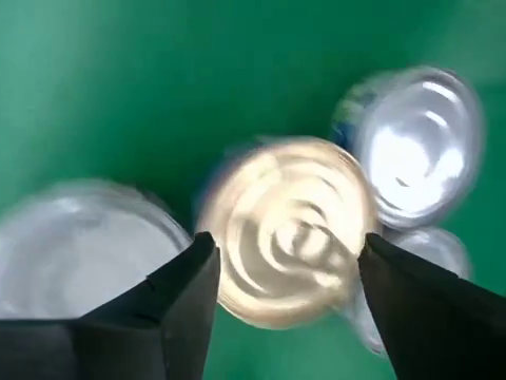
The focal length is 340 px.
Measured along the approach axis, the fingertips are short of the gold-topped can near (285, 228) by 2.0 centimeters.
